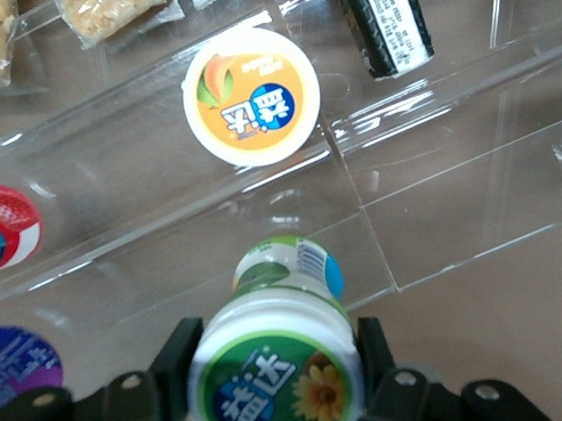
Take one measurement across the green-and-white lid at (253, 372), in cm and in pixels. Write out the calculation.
Real size ≈ 4.9 cm
Endpoints: (191, 373), (360, 371)
Size in the image = √((360 - 191)² + (373 - 371)²) = 169 px
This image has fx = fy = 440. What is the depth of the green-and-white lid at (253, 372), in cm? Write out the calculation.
Distance = focal length × real size / size in the image = 440 × 4.9 / 169 = 12.8 cm
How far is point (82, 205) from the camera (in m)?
0.354
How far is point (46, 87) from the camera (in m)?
0.336
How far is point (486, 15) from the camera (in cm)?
32.9
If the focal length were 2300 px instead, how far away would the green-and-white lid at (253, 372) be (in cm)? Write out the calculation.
Distance = focal length × real size / size in the image = 2300 × 4.9 / 169 = 66.7 cm
